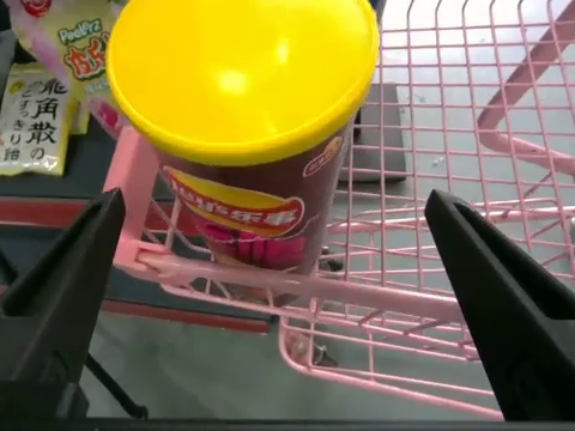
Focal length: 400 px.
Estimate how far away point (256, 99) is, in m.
0.086
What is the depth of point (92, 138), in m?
0.515
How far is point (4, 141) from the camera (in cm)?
51.8
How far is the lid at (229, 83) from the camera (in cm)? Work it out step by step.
Actual span ≈ 5.9 cm
Edges: (110, 83), (368, 83)
Span in the image = 368 - 110 = 258 px
Depth = focal length · actual span / span in the image = 400 · 5.9 / 258 = 9.1 cm
